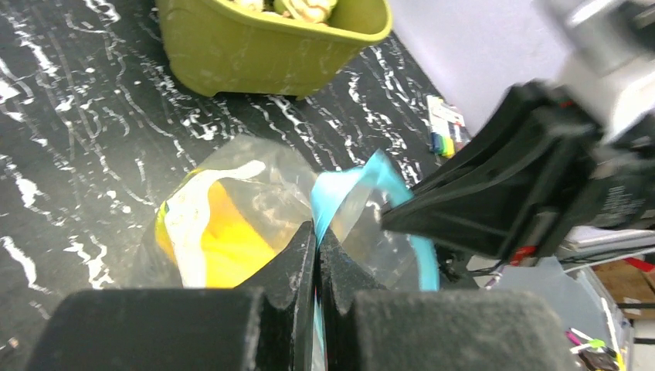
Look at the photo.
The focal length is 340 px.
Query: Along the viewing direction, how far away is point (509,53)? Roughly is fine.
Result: I'd say 667 mm.
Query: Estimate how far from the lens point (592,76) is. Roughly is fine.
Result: I'd say 164 mm.
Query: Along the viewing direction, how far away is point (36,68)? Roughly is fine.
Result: The camera is 355 mm from point (36,68).
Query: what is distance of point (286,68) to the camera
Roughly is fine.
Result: About 416 mm.
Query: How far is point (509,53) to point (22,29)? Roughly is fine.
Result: The distance is about 776 mm.
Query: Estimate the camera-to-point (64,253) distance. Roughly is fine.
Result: 312 mm, roughly.
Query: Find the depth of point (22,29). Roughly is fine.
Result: Around 361 mm.
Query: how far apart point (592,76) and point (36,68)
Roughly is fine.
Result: approx 486 mm
